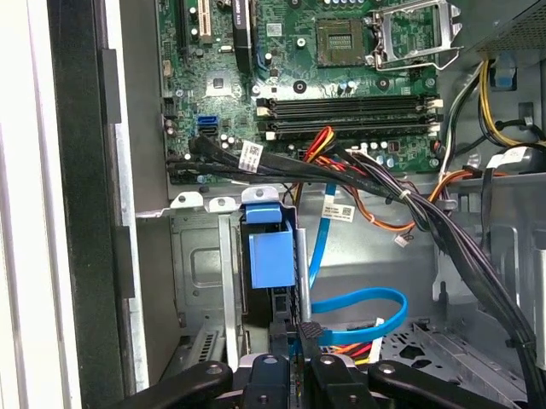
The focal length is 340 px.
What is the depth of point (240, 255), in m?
0.164
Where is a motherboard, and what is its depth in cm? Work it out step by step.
Location: (264, 72)
Opposite edges: (161, 86), (436, 86)
Size in pixels = 436 - 161 = 275 px
True size ~ 24.3 cm
Distance = focal length * true size / size in pixels = 340 * 24.3 / 275 = 30.0 cm
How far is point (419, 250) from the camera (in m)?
0.324
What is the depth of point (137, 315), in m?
0.148
